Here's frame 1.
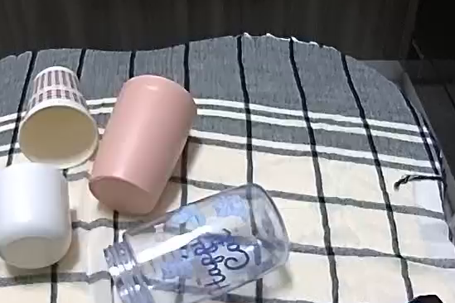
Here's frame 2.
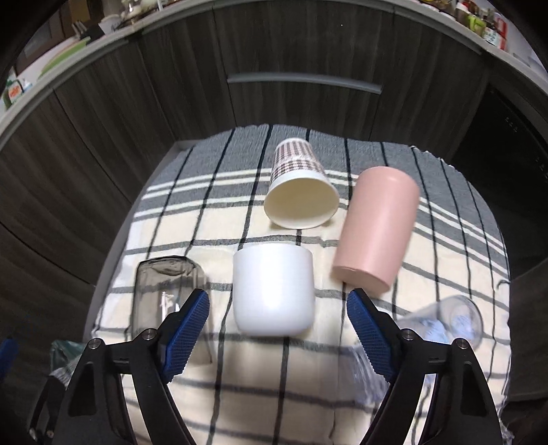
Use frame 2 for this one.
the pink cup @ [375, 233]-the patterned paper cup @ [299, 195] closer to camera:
the pink cup
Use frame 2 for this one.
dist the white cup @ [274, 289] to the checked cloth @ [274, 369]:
0.086 metres
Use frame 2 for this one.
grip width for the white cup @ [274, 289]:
0.063 metres
